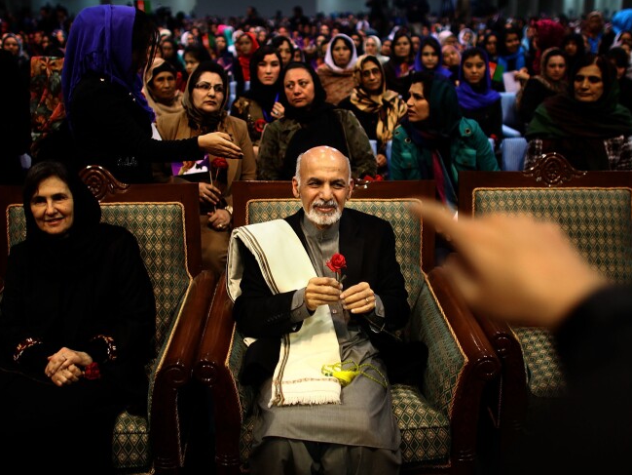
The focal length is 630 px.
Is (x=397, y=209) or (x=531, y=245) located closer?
(x=531, y=245)

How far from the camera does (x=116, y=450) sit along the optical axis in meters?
1.96

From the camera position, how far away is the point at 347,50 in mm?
5379

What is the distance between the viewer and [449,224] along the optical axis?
0.83 m

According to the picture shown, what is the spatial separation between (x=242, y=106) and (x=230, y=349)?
9.36ft

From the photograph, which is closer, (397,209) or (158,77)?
(397,209)

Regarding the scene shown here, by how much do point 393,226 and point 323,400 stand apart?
876 mm

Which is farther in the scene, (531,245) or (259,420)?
(259,420)

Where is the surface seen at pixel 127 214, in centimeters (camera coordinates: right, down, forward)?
(-75, -9, 249)

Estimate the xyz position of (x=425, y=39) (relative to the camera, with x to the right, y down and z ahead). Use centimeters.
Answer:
(102, -185, 588)

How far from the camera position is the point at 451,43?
24.8 feet

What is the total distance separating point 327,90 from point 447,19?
1375 centimetres

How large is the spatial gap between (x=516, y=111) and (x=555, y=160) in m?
3.22

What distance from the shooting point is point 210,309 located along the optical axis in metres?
2.29

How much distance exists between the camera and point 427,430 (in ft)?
6.46

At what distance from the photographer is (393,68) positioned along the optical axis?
19.6 feet

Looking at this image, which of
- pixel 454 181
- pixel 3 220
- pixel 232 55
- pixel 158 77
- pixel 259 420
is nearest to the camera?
pixel 259 420

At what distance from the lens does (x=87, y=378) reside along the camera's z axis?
80.1 inches

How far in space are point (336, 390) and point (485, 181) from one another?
3.91ft

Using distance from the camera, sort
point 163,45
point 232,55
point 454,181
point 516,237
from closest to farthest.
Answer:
point 516,237 → point 454,181 → point 163,45 → point 232,55

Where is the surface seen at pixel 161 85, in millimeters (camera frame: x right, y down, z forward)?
(-1065, -1044, 4312)

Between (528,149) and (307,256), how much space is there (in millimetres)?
2081

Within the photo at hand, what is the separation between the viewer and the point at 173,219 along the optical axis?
2521 mm
